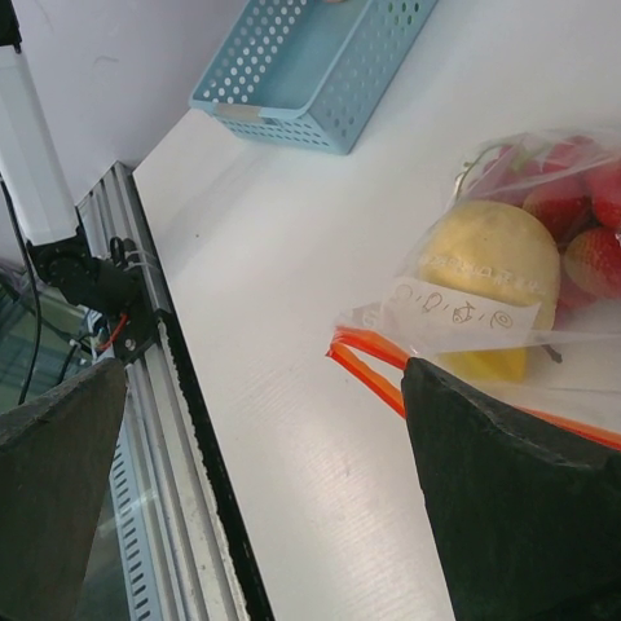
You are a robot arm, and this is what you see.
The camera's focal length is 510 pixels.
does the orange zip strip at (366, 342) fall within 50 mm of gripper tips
no
